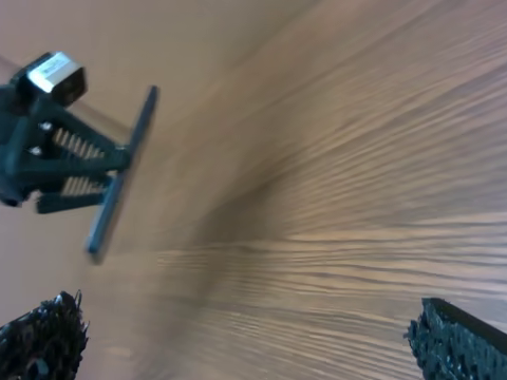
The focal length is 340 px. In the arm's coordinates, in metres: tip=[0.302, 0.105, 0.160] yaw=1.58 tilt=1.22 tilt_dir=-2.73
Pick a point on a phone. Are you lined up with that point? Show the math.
Phone: at (121, 173)
Going straight down, the gripper lands at: (482, 373)
Error right in the image ≈ -0.159 m
Error up in the image ≈ 0.139 m
Image right, in the arm's axes = (cos(yaw), sin(yaw)) = (cos(1.58), sin(1.58)) = (-0.009, 1.000)
Image up, in the arm's axes = (-sin(yaw), cos(yaw)) = (-1.000, -0.009)
Move = error right · image right + error up · image up = -0.159 · (-0.009, 1.000) + 0.139 · (-1.000, -0.009) = (-0.138, -0.160) m
New position = tip + move = (0.302, 0.105) + (-0.138, -0.160) = (0.164, -0.055) m
Length of the move = √((-0.138)² + (-0.160)²) = 0.211 m
Lined up (within 0.02 m)? 0.211 ≥ 0.02, so no
